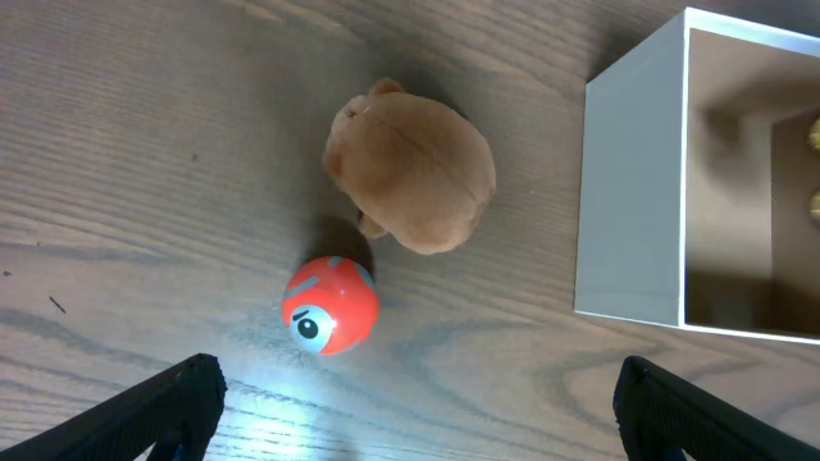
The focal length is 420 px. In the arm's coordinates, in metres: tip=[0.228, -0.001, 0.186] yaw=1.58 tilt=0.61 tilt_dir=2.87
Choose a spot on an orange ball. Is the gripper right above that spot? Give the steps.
Orange ball: pixel (331, 299)
Going straight down, the gripper lands at: (361, 322)
Error right in the image ≈ -0.018 m
Error up in the image ≈ 0.013 m
Image right, in the arm's axes = (cos(yaw), sin(yaw)) = (cos(1.58), sin(1.58)) = (-0.009, 1.000)
Image up, in the arm's axes = (-sin(yaw), cos(yaw)) = (-1.000, -0.009)
Move = error right × image right + error up × image up = -0.018 × (-0.009, 1.000) + 0.013 × (-1.000, -0.009) = (-0.013, -0.018) m
New position = tip + move = (0.228, -0.001) + (-0.013, -0.018) = (0.215, -0.019) m
Length of the move = √((-0.013)² + (-0.018)²) = 0.022 m
Lined up (within 0.02 m)? 0.022 ≥ 0.02, so no
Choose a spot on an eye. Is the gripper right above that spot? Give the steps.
Eye: pixel (311, 320)
Going straight down, the gripper lands at: (361, 322)
Error right in the image ≈ -0.028 m
Error up in the image ≈ 0.001 m
Image right, in the arm's axes = (cos(yaw), sin(yaw)) = (cos(1.58), sin(1.58)) = (-0.009, 1.000)
Image up, in the arm's axes = (-sin(yaw), cos(yaw)) = (-1.000, -0.009)
Move = error right × image right + error up × image up = -0.028 × (-0.009, 1.000) + 0.001 × (-1.000, -0.009) = (-0.001, -0.028) m
New position = tip + move = (0.228, -0.001) + (-0.001, -0.028) = (0.227, -0.029) m
Length of the move = √((-0.001)² + (-0.028)²) = 0.028 m
Lined up (within 0.02 m)? 0.028 ≥ 0.02, so no
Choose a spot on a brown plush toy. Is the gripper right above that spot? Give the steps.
Brown plush toy: pixel (408, 155)
Going straight down, the gripper lands at: (361, 322)
Error right in the image ≈ 0.020 m
Error up in the image ≈ 0.091 m
Image right, in the arm's axes = (cos(yaw), sin(yaw)) = (cos(1.58), sin(1.58)) = (-0.009, 1.000)
Image up, in the arm's axes = (-sin(yaw), cos(yaw)) = (-1.000, -0.009)
Move = error right × image right + error up × image up = 0.020 × (-0.009, 1.000) + 0.091 × (-1.000, -0.009) = (-0.091, 0.019) m
New position = tip + move = (0.228, -0.001) + (-0.091, 0.019) = (0.137, 0.018) m
Length of the move = √((-0.091)² + 0.019²) = 0.093 m
Lined up (within 0.02 m)? 0.093 ≥ 0.02, so no
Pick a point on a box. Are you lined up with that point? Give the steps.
Box: pixel (698, 234)
Going straight down, the gripper lands at: (361, 322)
Error right in the image ≈ 0.280 m
Error up in the image ≈ 0.065 m
Image right, in the arm's axes = (cos(yaw), sin(yaw)) = (cos(1.58), sin(1.58)) = (-0.009, 1.000)
Image up, in the arm's axes = (-sin(yaw), cos(yaw)) = (-1.000, -0.009)
Move = error right × image right + error up × image up = 0.280 × (-0.009, 1.000) + 0.065 × (-1.000, -0.009) = (-0.068, 0.279) m
New position = tip + move = (0.228, -0.001) + (-0.068, 0.279) = (0.160, 0.278) m
Length of the move = √((-0.068)² + 0.279²) = 0.287 m
Lined up (within 0.02 m)? 0.287 ≥ 0.02, so no
